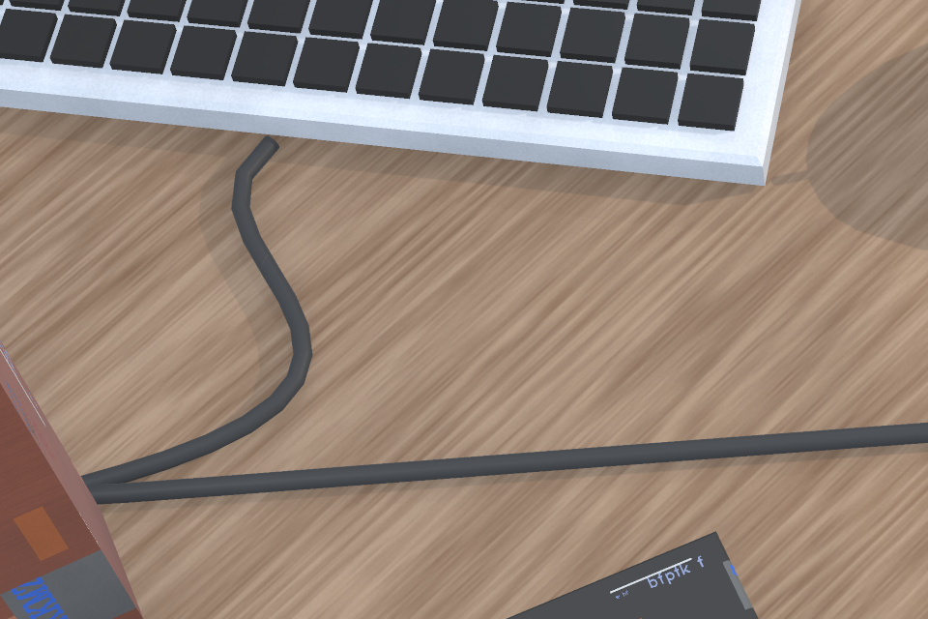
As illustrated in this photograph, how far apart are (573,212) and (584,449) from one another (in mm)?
79

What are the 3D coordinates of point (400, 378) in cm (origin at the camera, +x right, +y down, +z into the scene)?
(-1.8, 1.9, 79.2)

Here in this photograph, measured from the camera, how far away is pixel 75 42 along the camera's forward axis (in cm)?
84.8

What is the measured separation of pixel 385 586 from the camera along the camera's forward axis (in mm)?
761

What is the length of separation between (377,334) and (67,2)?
150 millimetres

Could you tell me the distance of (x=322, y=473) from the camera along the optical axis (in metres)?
0.775

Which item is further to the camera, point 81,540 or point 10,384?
point 81,540

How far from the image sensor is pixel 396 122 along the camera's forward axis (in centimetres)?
82.0

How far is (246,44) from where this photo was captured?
83.7 cm

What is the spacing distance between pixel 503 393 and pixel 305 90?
11.3 centimetres

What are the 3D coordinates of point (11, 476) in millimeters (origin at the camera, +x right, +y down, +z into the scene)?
(-109, 40, 684)

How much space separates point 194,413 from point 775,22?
0.200 m

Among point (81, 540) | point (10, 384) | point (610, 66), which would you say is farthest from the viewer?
point (610, 66)

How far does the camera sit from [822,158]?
31.80 inches

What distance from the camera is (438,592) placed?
29.83 inches

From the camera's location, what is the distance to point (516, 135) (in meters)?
0.811

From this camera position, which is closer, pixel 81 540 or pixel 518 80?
pixel 81 540

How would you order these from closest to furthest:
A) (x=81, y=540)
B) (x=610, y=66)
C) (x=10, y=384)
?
(x=10, y=384) → (x=81, y=540) → (x=610, y=66)

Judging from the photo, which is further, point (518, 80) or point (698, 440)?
point (518, 80)

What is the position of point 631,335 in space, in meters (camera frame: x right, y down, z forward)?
(0.046, 0.007, 0.788)

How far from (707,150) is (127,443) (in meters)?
0.182

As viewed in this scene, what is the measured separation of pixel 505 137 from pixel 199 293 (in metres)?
0.098

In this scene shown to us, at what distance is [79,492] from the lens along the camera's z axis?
2.424ft
